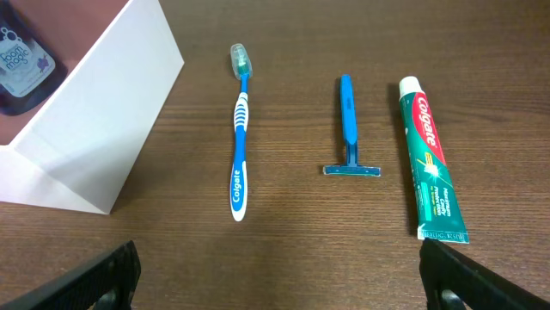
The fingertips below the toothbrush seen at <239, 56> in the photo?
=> Yes.
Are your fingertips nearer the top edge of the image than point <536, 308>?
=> Yes.
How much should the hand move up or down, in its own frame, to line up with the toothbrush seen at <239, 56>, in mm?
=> In gripper coordinates, the vertical correction needed to align with the toothbrush seen at <239, 56> is 43 mm up.
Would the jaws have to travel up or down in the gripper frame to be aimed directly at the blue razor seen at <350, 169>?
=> In the gripper's own frame, the vertical direction toward the blue razor seen at <350, 169> is down.
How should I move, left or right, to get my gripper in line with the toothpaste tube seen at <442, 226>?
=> right
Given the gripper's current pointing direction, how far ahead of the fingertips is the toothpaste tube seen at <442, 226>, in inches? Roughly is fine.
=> That'd be 3 in.
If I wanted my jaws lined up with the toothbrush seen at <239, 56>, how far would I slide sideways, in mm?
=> Around 36 mm left.
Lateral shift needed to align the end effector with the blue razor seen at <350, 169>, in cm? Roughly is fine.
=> 6 cm right, roughly.
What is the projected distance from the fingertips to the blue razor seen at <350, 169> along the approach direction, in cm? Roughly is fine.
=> The blue razor seen at <350, 169> is 12 cm ahead.
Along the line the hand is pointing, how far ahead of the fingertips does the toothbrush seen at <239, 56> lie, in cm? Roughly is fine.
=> Approx. 23 cm.
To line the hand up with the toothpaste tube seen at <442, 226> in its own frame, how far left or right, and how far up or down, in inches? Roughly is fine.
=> The in-plane displacement from the gripper axis to the toothpaste tube seen at <442, 226> amounts to 4 in right and 2 in down.
